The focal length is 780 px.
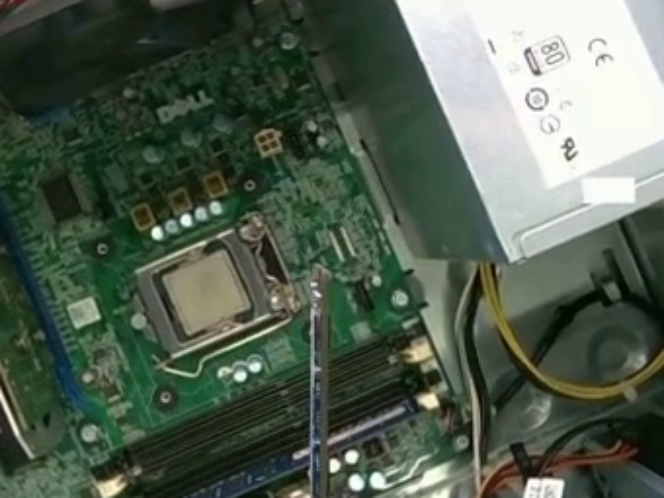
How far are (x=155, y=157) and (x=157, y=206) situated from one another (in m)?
0.023

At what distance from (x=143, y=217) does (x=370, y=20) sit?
0.484 ft

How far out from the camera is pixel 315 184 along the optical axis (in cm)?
36.3

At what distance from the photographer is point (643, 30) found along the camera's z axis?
230 millimetres

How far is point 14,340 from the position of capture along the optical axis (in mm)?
300

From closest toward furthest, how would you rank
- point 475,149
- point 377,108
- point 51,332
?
point 475,149 < point 377,108 < point 51,332

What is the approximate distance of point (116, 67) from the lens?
0.974 feet

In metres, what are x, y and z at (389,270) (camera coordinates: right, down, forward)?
(0.026, 0.010, 0.366)

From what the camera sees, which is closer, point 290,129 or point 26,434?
point 26,434

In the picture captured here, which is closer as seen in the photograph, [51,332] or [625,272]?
[51,332]

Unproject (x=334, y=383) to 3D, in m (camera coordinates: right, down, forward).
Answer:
(0.001, 0.061, 0.357)

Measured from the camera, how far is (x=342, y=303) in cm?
36.4

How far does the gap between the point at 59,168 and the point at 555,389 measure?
0.800 feet

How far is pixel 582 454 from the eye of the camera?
37.4cm

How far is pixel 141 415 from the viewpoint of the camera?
1.165 feet

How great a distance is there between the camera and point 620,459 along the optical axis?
334 millimetres

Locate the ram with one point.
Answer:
[319,379]

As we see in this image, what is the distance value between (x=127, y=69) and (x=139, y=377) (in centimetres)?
14.2
